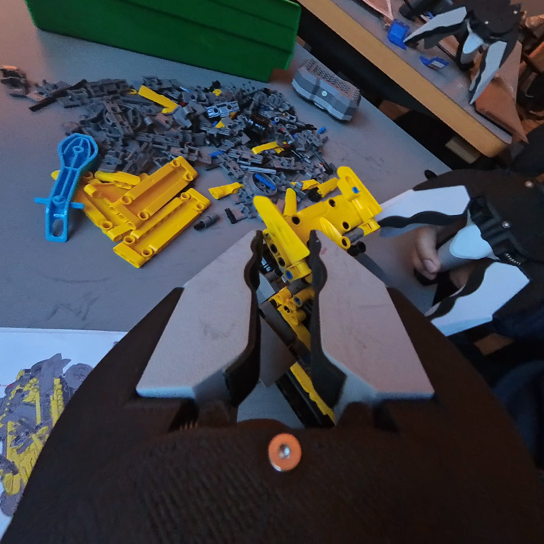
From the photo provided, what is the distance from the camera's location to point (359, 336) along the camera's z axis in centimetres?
7.6

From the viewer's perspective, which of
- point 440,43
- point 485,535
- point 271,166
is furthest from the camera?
point 440,43

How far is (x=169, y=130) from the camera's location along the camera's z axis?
282 millimetres

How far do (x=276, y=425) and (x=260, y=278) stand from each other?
0.11m

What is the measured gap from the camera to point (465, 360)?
0.07 meters

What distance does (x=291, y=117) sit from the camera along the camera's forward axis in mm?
367

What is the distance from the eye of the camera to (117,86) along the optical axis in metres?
0.28

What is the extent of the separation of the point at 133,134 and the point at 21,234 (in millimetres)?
121

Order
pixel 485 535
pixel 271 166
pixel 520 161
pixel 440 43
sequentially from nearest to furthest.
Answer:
pixel 485 535 < pixel 271 166 < pixel 440 43 < pixel 520 161

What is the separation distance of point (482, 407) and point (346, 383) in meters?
0.03

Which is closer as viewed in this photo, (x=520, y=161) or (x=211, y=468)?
(x=211, y=468)

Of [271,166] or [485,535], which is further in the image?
[271,166]

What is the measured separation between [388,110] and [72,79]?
0.55m

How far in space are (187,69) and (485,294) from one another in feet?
1.33

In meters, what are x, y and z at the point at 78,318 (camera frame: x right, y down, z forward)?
(-0.125, 0.029, 0.191)

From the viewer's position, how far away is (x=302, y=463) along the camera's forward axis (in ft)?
0.17

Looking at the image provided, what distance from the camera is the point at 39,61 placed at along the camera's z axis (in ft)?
0.90

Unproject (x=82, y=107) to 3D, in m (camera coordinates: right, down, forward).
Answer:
(-0.177, -0.157, 0.266)

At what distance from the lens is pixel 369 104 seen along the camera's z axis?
1.599 ft

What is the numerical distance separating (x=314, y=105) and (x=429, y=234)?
0.29 m

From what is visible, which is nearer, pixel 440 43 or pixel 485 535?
pixel 485 535

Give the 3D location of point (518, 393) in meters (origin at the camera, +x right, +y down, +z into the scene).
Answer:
(0.233, 0.114, 0.252)

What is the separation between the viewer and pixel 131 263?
0.21 metres
